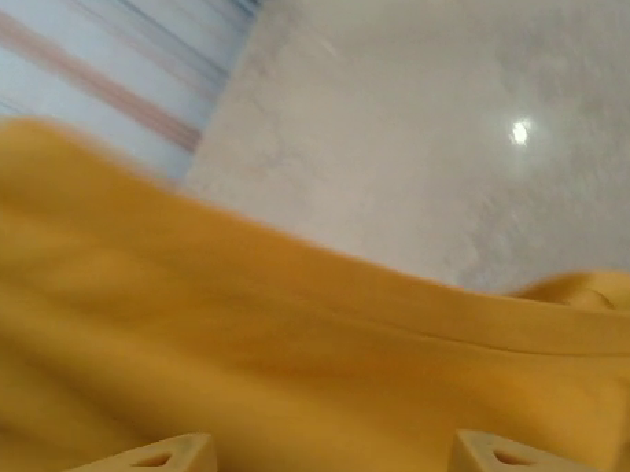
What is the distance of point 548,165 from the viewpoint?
0.370 m

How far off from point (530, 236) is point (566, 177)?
4.6cm

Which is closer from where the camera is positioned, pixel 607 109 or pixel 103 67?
pixel 607 109

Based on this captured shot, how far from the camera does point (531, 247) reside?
355 mm

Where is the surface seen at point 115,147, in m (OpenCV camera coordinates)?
(-0.278, -0.123, 0.769)

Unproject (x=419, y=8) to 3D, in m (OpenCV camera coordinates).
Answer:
(0.103, -0.223, 0.539)

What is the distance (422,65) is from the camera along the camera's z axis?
1.653ft

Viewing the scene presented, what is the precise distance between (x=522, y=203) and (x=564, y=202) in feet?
0.097

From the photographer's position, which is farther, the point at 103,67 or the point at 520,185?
the point at 103,67

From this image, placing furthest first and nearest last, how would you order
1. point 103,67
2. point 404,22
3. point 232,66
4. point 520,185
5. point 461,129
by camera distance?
point 232,66 > point 103,67 > point 404,22 > point 461,129 > point 520,185

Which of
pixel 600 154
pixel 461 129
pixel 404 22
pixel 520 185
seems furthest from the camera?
pixel 404 22

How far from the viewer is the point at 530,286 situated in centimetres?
34.2

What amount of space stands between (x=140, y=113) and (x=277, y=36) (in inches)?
8.85

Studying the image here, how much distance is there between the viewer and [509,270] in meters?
0.359

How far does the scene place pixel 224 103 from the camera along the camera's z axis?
76.6 centimetres

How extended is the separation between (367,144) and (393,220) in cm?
9.8

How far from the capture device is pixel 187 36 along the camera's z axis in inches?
31.85

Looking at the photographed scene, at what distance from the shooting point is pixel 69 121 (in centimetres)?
72.7

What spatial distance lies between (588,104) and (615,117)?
23 mm

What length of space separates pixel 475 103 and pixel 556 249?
15.3 centimetres

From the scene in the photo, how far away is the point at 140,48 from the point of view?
0.772 meters

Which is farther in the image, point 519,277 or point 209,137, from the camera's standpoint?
point 209,137

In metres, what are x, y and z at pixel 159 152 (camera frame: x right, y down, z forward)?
(-0.228, -0.122, 0.809)
